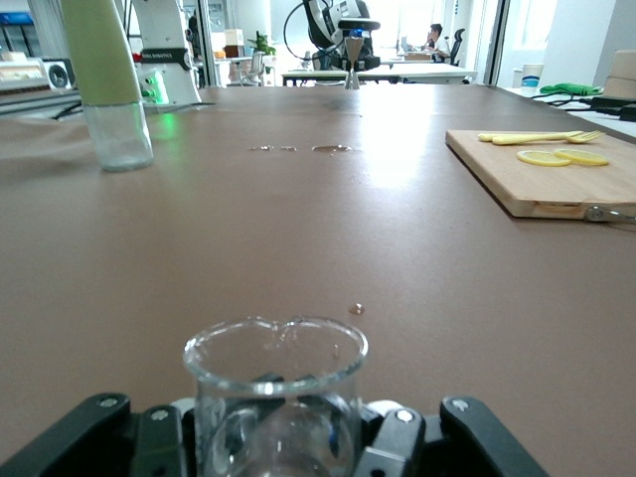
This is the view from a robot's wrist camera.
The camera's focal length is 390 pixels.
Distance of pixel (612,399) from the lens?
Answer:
16.8 cm
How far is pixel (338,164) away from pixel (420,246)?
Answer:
24.9 cm
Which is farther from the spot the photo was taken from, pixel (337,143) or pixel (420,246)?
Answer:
pixel (337,143)
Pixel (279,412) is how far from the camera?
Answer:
10.6 cm
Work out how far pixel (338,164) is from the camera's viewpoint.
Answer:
51.9 cm
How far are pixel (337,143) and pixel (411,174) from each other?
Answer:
19.4 cm
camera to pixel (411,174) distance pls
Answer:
47.6 cm
